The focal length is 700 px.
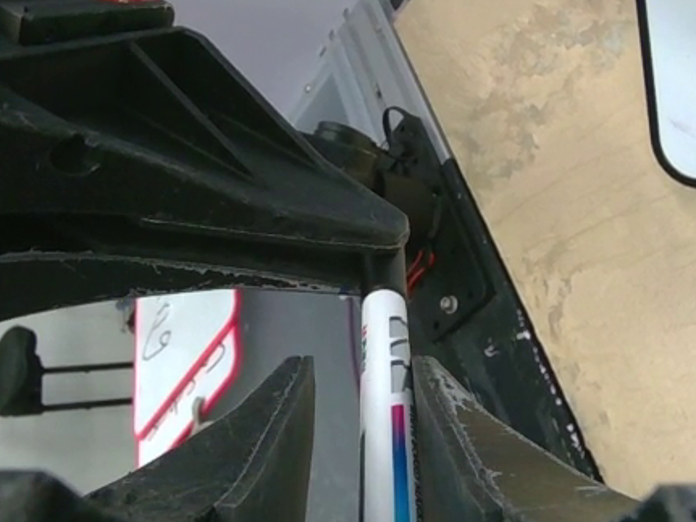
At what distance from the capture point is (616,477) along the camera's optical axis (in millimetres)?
398

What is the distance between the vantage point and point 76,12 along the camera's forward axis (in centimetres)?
15.7

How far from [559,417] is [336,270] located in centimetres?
30.9

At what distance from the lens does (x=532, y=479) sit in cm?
8.1

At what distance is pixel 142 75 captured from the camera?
16.6 centimetres

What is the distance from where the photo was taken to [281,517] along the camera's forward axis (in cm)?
9.3

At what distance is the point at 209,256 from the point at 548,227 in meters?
0.353

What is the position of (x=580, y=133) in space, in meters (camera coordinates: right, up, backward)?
(0.155, 0.085, -0.462)

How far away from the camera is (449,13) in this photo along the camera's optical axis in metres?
0.606

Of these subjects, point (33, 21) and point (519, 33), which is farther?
point (519, 33)

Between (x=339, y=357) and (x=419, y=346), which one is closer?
(x=419, y=346)

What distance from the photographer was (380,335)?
14.7cm

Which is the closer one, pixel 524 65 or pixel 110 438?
pixel 524 65

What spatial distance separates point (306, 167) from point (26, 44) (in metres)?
0.068

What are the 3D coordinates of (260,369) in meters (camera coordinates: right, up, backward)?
(-0.093, -0.116, -0.759)

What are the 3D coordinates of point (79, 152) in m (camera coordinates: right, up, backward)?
(-0.053, 0.021, -0.138)

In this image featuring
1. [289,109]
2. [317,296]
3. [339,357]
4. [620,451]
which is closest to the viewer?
[620,451]

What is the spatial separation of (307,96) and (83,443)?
97.26 inches

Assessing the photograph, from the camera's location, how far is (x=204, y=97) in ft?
0.594

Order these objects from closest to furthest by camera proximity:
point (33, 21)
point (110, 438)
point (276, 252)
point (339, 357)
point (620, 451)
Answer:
1. point (33, 21)
2. point (276, 252)
3. point (620, 451)
4. point (339, 357)
5. point (110, 438)

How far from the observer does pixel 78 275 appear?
0.152 m

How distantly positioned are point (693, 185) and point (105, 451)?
2.876 metres

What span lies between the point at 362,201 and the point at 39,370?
8.745 ft
